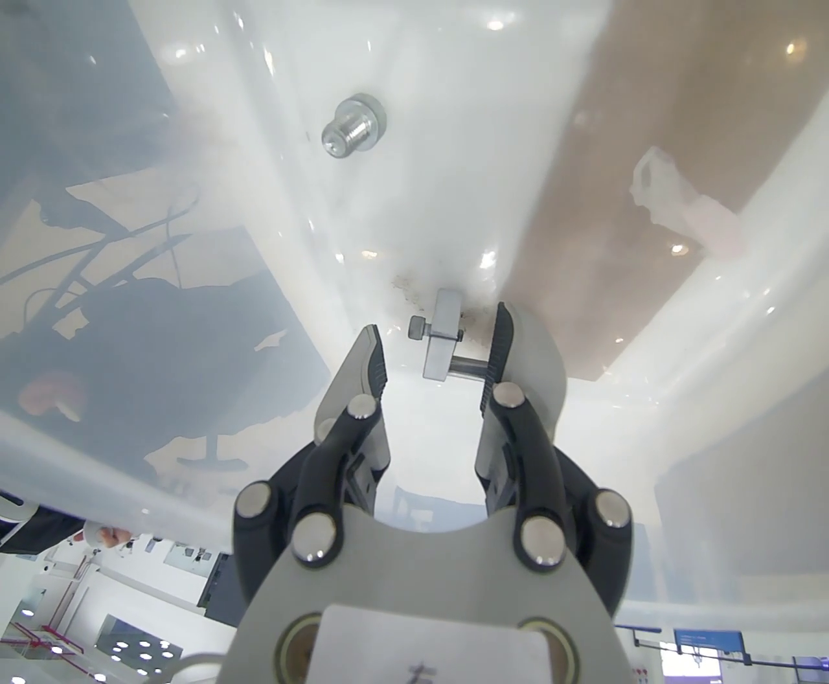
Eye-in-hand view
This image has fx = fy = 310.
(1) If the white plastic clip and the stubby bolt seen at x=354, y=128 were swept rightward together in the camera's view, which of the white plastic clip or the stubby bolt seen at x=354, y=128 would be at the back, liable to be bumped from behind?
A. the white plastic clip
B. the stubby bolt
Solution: B
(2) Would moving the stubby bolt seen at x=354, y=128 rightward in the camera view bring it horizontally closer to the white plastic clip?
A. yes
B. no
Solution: A
